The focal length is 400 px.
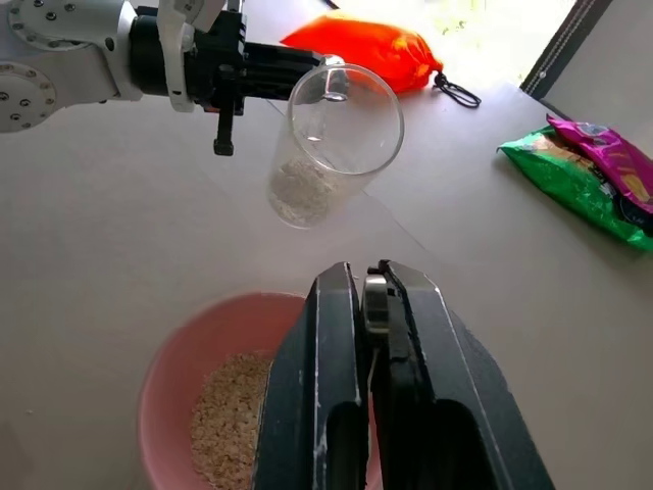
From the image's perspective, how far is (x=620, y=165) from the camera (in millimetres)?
515

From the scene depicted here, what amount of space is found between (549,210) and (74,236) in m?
0.52

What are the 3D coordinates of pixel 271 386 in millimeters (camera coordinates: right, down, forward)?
(-8, 21, 62)

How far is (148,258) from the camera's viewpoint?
1.106ft

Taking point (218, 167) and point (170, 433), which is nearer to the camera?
point (170, 433)

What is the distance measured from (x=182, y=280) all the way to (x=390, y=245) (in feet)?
0.65

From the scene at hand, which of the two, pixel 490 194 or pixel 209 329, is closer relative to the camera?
pixel 209 329

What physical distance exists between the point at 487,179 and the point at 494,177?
0.58 inches

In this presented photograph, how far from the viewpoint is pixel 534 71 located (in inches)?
30.17

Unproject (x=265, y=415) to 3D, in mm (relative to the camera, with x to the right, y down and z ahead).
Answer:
(-8, 24, 58)

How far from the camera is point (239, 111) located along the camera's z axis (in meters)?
0.29

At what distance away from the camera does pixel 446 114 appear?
1.993ft

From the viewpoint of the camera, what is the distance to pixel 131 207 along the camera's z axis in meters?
0.37

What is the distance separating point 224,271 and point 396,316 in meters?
0.29

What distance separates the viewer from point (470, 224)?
45.7 cm

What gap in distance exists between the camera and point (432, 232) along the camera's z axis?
1.422 feet

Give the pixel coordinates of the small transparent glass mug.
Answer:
(332, 149)

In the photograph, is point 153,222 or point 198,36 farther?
point 153,222
